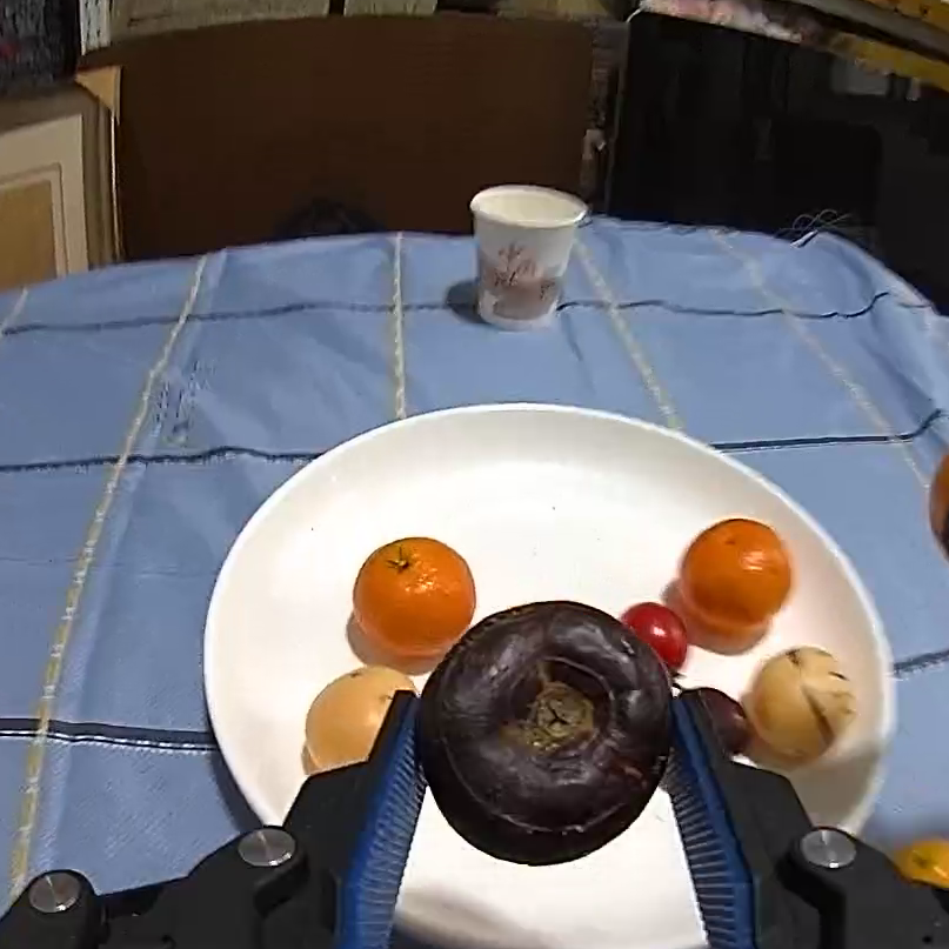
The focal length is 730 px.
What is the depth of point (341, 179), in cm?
110.2
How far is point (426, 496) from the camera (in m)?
0.326
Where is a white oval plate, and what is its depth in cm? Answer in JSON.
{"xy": [577, 505], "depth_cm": 34.3}
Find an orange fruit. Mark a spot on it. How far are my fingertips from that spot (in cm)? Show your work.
Where the fingertips would meet: at (542, 723), depth: about 13.1 cm
Orange fruit: at (414, 594), depth: about 25.1 cm
Ahead = object depth - fingertip depth = 25.1 - 13.1 = 12.0 cm
Right of the fingertips: about -4.5 cm
Down from the fingertips: about -1.4 cm
Total distance = sqrt(ahead^2 + right^2 + down^2) = sqrt(12.0^2 + (-4.5)^2 + (-1.4)^2) = 12.9 cm
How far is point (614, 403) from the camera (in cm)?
42.8
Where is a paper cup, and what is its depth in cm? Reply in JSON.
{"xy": [526, 228], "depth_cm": 41.8}
